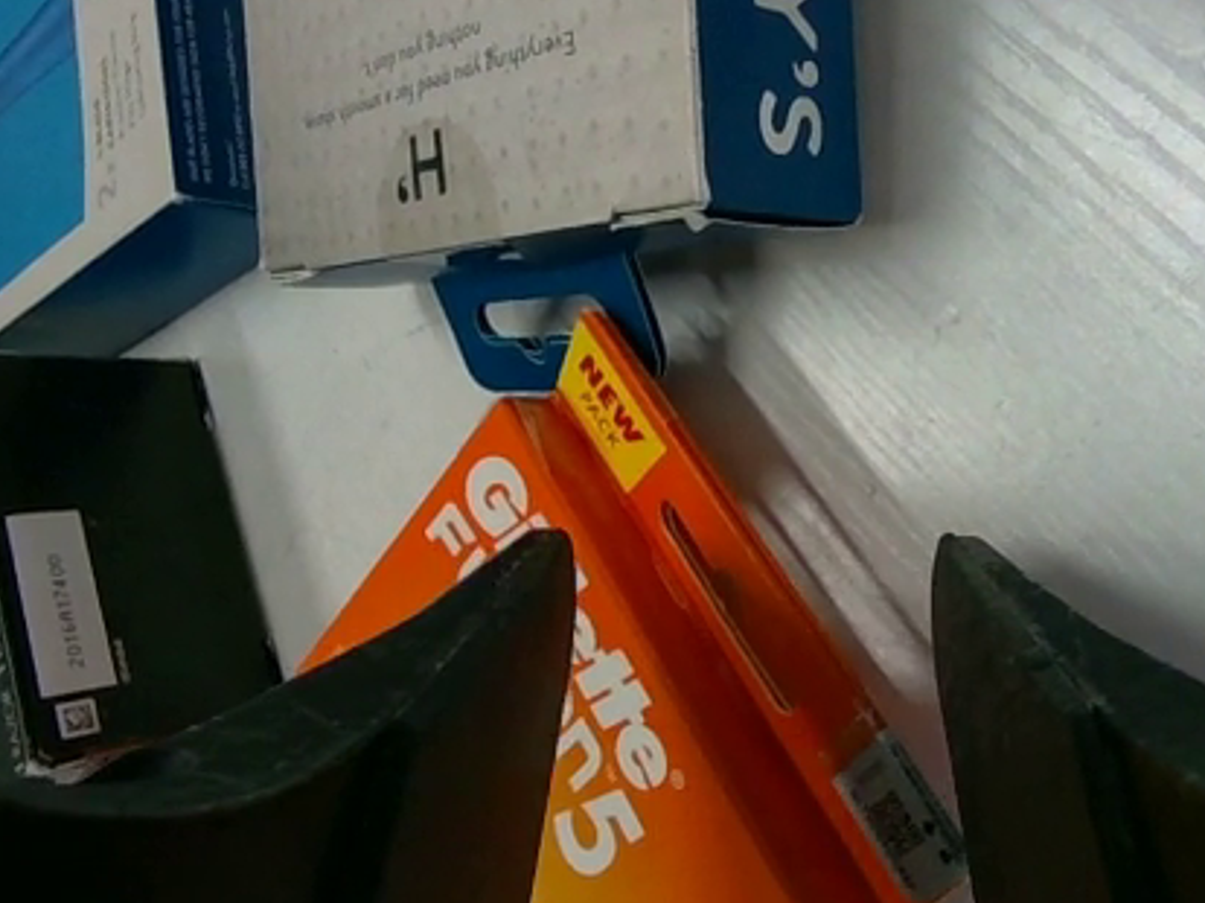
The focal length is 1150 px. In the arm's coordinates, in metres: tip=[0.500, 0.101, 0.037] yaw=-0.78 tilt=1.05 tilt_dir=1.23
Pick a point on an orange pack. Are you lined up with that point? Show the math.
Orange pack: at (743, 837)
Where the gripper would land if it went straight down: (845, 524)
Error right in the picture ≈ 0.000 m
Error up in the picture ≈ -0.040 m
Picture right, in the arm's axes = (cos(yaw), sin(yaw)) = (cos(-0.78), sin(-0.78)) = (0.711, -0.703)
Picture up, in the arm's axes = (-sin(yaw), cos(yaw)) = (0.703, 0.711)
Move = error right * picture right + error up * picture up = 0.000 * (0.711, -0.703) + (-0.040) * (0.703, 0.711) = (-0.028, -0.028) m
Goal = tip + move = (0.500, 0.101) + (-0.028, -0.028) = (0.472, 0.073) m
Distance to move = sqrt((-0.028)^2 + (-0.028)^2) = 0.040 m
Lined up (within 0.02 m)? 0.040 >= 0.02, so no
